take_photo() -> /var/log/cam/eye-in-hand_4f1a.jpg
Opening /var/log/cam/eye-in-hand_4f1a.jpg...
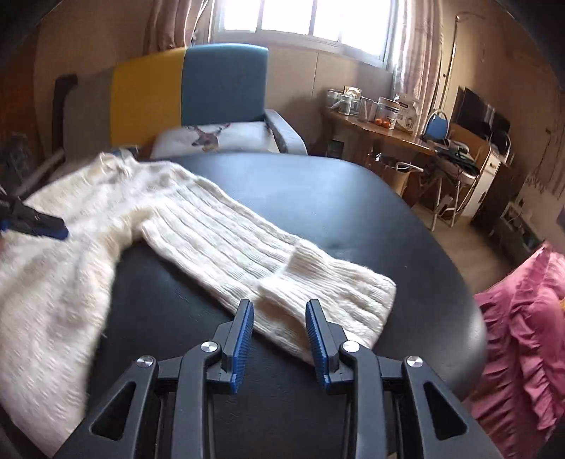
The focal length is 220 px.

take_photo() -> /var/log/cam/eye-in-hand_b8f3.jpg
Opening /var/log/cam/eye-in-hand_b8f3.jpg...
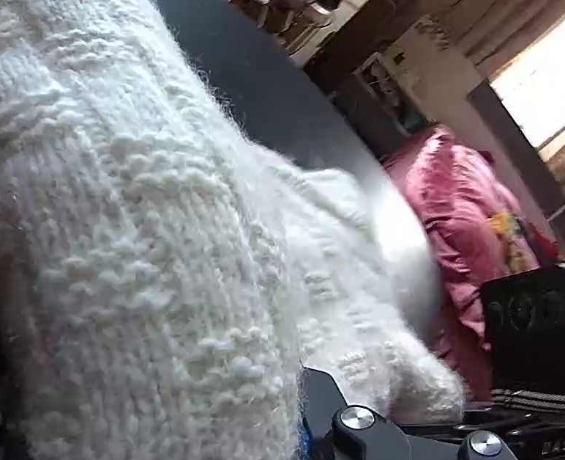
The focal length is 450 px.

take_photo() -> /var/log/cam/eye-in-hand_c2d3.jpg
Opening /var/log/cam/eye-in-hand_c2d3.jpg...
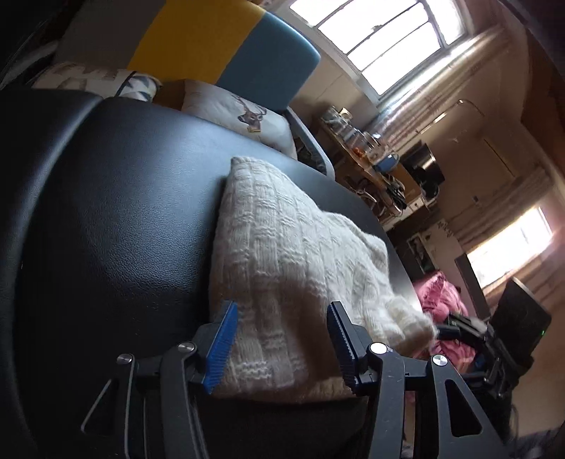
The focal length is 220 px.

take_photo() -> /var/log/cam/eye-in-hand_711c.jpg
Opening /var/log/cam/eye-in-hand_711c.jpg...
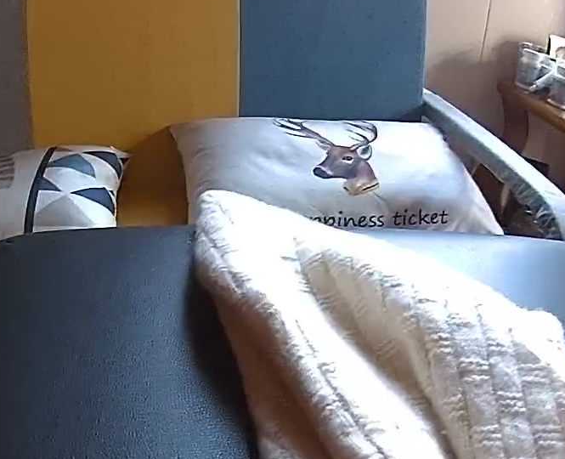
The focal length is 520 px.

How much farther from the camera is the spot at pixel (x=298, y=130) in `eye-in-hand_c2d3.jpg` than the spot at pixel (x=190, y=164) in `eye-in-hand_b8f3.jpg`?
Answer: 77 centimeters
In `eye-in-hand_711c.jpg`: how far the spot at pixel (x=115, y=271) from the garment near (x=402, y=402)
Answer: roughly 26 centimeters
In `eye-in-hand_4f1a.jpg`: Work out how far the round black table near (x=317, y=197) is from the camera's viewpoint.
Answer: roughly 36 centimeters
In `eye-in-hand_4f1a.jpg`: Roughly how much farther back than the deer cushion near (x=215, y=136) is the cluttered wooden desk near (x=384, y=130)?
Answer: roughly 14 centimeters
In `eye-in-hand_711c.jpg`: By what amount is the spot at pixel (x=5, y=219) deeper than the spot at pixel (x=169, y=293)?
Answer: roughly 26 centimeters
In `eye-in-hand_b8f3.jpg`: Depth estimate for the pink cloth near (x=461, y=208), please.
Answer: roughly 105 centimeters
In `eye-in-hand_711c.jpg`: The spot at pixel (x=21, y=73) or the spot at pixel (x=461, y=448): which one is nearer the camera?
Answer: the spot at pixel (x=461, y=448)
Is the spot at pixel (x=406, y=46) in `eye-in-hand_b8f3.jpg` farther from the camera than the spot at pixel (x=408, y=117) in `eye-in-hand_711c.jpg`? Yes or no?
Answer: yes
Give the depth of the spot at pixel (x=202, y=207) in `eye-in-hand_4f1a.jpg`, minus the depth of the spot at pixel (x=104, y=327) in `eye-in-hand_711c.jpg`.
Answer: -6 centimeters
